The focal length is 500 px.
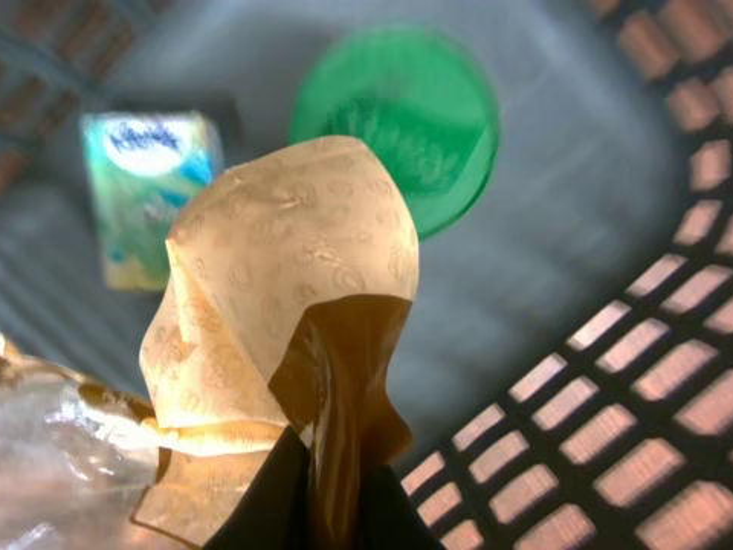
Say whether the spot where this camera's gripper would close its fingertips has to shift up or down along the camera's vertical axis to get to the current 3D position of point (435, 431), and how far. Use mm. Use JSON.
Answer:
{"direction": "down", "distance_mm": 46}

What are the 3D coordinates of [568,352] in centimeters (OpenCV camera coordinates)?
(9.4, 3.6, 23.9)

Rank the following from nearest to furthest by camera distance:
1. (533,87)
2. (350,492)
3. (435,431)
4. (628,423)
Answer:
(350,492) → (628,423) → (533,87) → (435,431)

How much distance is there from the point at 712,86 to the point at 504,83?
8.0cm

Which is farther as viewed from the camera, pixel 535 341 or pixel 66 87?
pixel 535 341

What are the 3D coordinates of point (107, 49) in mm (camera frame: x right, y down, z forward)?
(-104, -91, 192)

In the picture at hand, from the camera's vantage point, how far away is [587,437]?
0.648 feet

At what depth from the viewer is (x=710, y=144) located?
225 mm

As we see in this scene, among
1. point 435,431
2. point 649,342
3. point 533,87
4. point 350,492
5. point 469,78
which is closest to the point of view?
point 350,492

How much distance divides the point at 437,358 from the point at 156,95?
0.186m

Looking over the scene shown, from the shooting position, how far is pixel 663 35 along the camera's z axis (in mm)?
206

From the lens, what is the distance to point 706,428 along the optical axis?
0.554ft

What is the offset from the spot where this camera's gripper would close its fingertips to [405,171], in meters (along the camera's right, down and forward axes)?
(0.020, -0.065, 0.057)

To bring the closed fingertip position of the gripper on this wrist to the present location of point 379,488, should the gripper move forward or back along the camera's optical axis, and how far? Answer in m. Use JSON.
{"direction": "back", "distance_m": 0.026}

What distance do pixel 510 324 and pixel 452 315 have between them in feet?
0.099

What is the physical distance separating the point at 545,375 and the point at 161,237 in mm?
185

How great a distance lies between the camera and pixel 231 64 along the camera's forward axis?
0.728 ft

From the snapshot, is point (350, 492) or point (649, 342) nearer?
point (350, 492)

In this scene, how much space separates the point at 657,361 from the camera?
201mm

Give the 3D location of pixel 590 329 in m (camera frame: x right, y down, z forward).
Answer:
(0.104, 0.026, 0.240)

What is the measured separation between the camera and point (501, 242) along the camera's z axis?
250mm

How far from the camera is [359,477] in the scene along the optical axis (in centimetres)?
7.3

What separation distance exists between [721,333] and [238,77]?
0.222 metres

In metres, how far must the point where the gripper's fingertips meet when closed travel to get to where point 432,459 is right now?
0.167

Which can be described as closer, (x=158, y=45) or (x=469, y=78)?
(x=469, y=78)

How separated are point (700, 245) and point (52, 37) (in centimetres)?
27.2

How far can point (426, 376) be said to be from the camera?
10.19 inches
